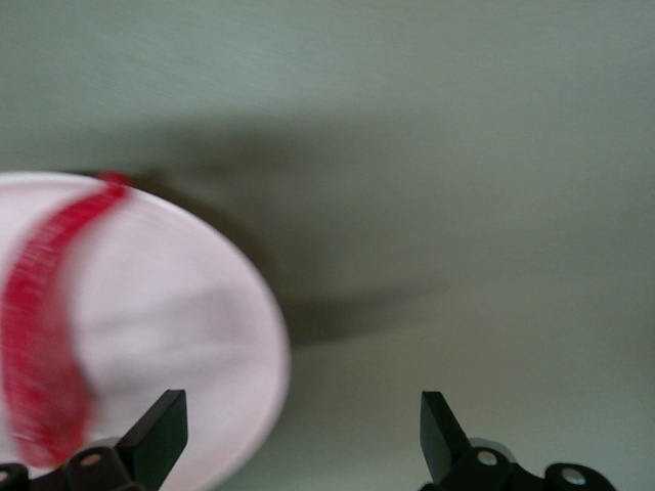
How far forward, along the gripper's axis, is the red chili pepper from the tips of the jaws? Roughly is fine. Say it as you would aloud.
Four centimetres
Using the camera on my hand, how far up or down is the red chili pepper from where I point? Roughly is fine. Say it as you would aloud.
Two centimetres down
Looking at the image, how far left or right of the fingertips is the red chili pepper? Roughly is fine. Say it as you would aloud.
Fourteen centimetres left
